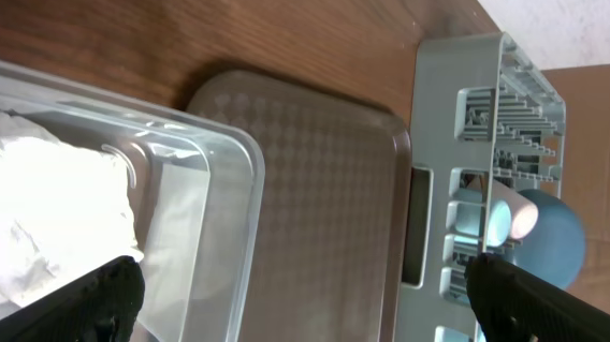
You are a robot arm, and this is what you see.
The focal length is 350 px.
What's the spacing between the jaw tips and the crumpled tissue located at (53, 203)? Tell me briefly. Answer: I'd put it at 13.2 centimetres.
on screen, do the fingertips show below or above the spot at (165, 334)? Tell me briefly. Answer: The fingertips appear above the spot at (165, 334) in the picture.
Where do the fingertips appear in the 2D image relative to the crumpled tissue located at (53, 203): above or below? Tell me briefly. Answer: In the 2D image, the fingertips are below the crumpled tissue located at (53, 203).
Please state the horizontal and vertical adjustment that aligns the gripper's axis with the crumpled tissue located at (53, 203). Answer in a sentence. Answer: The gripper should go 11.4 centimetres to the left and 2.0 centimetres down.
